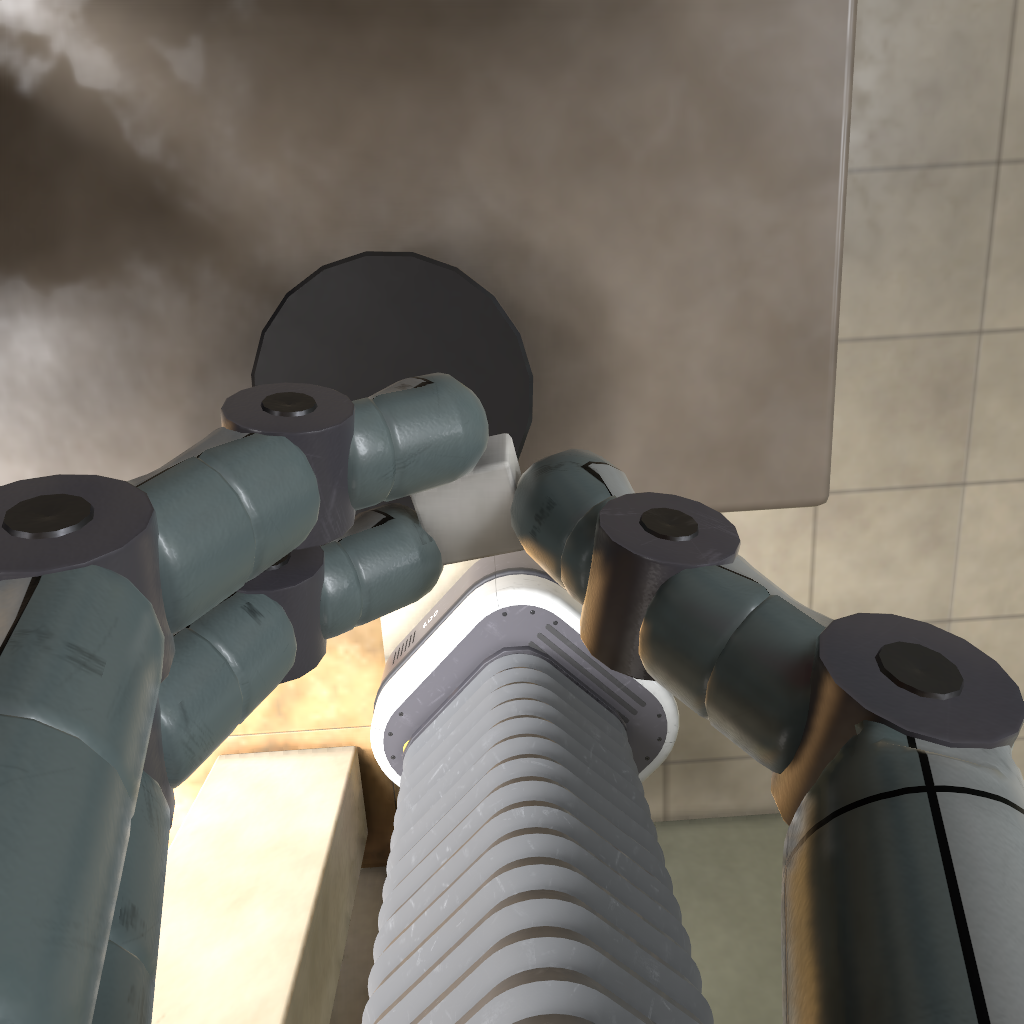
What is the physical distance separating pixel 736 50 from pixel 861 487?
1.490 m

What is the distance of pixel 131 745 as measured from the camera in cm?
6.1

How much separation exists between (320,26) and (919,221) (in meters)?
1.503

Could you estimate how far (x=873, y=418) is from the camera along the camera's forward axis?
161.0 cm

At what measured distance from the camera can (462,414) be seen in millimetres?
113

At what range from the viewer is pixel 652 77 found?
11.83 inches

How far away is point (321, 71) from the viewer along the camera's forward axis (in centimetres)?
29.6

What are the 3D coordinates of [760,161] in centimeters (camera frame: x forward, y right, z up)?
(31.0, 9.3, 13.2)

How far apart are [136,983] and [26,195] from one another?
0.321 m

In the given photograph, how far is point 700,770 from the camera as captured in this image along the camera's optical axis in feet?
6.000

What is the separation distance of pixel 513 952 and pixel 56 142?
0.787 meters

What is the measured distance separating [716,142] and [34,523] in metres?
0.297

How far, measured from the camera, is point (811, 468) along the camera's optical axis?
34.6 cm

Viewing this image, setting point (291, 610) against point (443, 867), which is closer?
point (291, 610)

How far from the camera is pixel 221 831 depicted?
152.7 cm

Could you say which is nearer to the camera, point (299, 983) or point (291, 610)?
point (291, 610)

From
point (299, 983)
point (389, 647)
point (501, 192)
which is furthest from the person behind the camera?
point (389, 647)

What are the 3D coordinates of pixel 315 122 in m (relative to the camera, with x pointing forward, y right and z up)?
(0.301, -0.072, 0.142)

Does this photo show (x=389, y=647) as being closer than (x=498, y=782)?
No

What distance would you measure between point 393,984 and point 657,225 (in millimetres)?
931

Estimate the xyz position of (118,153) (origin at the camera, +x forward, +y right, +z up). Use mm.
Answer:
(302, -144, 131)

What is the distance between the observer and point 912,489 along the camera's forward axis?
65.16 inches

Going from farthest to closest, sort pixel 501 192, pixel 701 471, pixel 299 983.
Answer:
pixel 299 983
pixel 701 471
pixel 501 192
